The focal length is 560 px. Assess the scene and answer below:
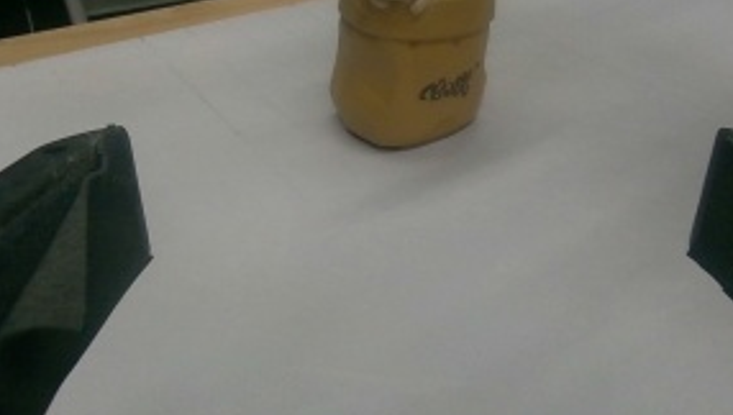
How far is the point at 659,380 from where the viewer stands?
0.612 ft

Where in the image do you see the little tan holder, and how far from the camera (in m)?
[413,67], 0.261 m

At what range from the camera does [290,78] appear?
0.35 meters

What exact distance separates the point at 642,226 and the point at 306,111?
187 millimetres

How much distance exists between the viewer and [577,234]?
0.795 ft

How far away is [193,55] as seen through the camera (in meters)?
0.38

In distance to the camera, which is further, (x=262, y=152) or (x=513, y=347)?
(x=262, y=152)

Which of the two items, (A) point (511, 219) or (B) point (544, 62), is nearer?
(A) point (511, 219)

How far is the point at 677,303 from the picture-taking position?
21.2 cm

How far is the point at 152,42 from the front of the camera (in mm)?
392

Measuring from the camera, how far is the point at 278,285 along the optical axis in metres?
0.22

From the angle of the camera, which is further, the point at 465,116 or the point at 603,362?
the point at 465,116

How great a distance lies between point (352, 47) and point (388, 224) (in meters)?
0.09

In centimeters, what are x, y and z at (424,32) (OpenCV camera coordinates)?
(2.7, -8.1, 25.2)

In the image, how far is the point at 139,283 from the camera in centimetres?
22.0

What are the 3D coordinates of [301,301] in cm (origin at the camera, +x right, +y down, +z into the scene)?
(-2.4, 3.5, 21.4)

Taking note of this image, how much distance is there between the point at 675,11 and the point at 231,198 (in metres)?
0.41

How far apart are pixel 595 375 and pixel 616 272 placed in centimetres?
5.3
